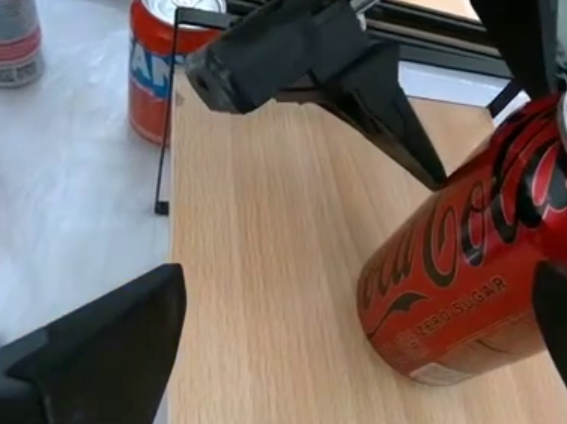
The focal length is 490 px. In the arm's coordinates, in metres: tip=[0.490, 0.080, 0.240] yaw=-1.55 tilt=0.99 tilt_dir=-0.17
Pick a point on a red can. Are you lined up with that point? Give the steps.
Red can: at (494, 266)
Going straight down, the gripper lands at: (272, 396)
Offset right in the image: about 0.049 m
Offset up in the image: about 0.023 m
Image right, in the arm's axes = (cos(yaw), sin(yaw)) = (cos(-1.55), sin(-1.55)) = (0.021, -1.000)
Image up, in the arm's axes = (-sin(yaw), cos(yaw)) = (1.000, 0.021)
Move = offset right * image right + offset up * image up = 0.049 * (0.021, -1.000) + 0.023 * (1.000, 0.021) = (0.024, -0.049) m
Goal = tip + move = (0.490, 0.080) + (0.024, -0.049) = (0.514, 0.031) m
Distance to move = sqrt(0.024^2 + (-0.049)^2) = 0.055 m
Lined up (within 0.02 m)? 0.055 >= 0.02, so no
